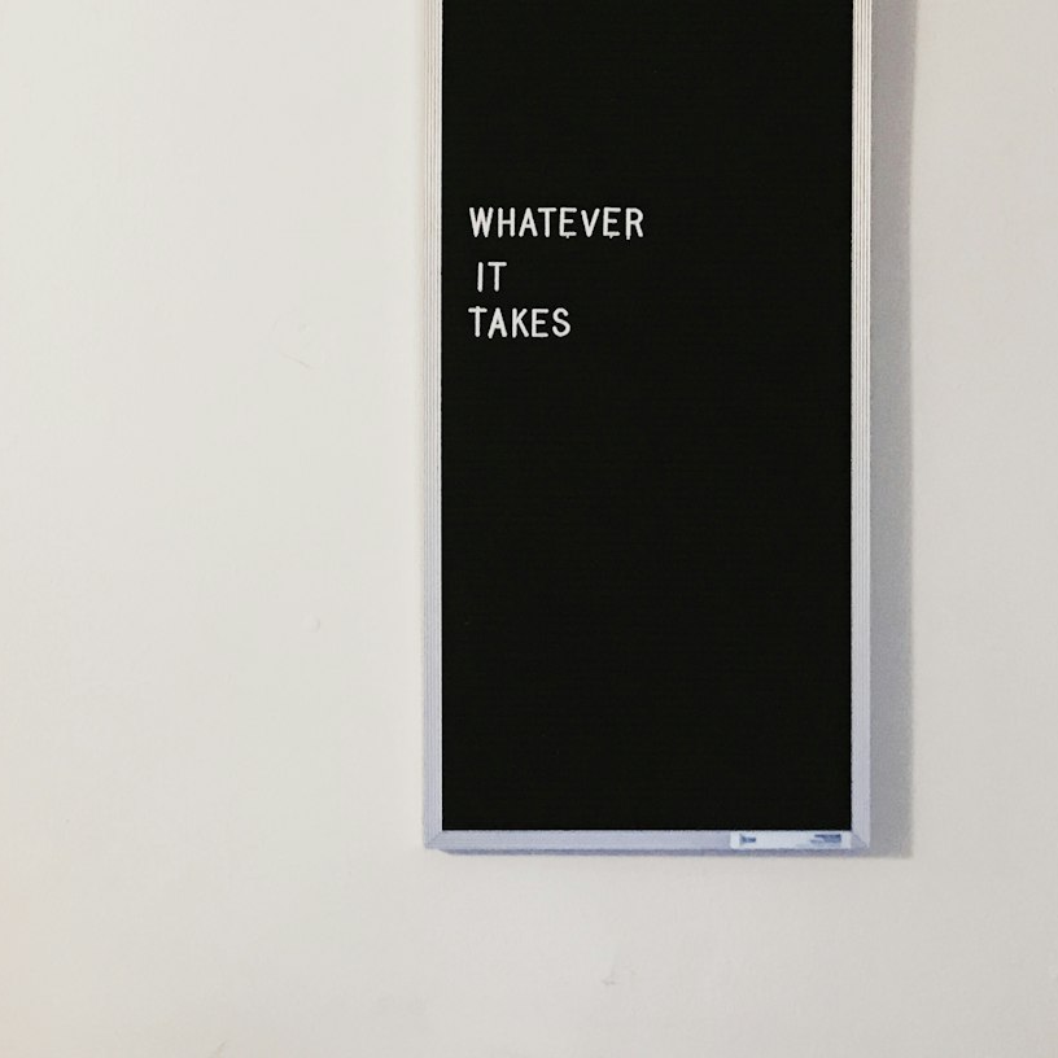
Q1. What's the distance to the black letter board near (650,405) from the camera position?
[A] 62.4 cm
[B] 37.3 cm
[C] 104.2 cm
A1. [C]

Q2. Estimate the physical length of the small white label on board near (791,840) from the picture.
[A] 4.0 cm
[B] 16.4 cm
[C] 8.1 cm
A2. [C]

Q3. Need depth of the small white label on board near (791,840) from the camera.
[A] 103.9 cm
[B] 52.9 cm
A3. [A]

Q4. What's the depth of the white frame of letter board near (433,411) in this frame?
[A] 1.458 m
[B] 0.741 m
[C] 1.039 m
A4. [C]

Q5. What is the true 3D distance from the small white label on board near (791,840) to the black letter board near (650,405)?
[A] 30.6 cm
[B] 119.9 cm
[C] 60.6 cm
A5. [A]

